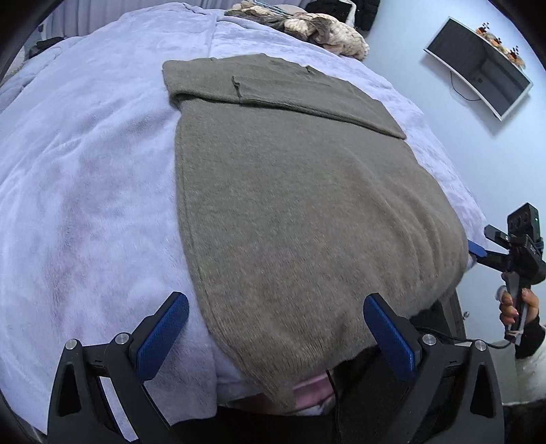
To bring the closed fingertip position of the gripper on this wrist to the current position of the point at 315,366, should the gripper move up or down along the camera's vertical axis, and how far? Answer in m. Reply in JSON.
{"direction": "down", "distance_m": 0.054}

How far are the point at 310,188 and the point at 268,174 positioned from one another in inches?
1.60

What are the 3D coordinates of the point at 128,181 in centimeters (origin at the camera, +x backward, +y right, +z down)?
(-14.3, -12.4, -4.4)

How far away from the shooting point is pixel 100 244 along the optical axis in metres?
0.110

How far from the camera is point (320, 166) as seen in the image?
212 mm

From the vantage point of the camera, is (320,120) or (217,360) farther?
(320,120)

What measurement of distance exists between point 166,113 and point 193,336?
0.760ft

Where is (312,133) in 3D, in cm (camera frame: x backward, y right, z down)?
(-24.4, 4.7, -12.8)

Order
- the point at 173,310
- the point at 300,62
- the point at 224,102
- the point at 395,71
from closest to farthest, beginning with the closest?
1. the point at 173,310
2. the point at 224,102
3. the point at 300,62
4. the point at 395,71

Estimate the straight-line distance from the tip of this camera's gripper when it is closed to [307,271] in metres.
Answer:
0.028

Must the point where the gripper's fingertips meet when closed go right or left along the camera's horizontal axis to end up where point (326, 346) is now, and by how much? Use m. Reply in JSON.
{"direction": "right", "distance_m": 0.035}

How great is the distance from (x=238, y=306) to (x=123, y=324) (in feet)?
0.246

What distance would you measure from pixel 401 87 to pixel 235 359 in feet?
5.883

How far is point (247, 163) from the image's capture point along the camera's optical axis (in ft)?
0.607

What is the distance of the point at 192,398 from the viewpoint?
3.48 inches

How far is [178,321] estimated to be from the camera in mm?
96

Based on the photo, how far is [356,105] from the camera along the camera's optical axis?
347 mm

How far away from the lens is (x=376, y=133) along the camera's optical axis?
313 millimetres

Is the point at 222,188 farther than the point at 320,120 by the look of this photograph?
No

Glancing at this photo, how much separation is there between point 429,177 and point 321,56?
453mm

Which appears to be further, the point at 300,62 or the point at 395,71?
the point at 395,71

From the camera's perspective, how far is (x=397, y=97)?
47.7 cm

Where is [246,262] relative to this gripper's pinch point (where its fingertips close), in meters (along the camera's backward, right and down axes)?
(-0.009, -0.019, -0.016)

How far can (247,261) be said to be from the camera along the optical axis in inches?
5.52

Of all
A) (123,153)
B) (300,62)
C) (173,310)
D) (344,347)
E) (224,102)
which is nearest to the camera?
(173,310)

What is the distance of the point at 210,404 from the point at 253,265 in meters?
0.098

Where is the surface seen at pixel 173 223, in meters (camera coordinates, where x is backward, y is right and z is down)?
(-0.136, -0.072, -0.007)
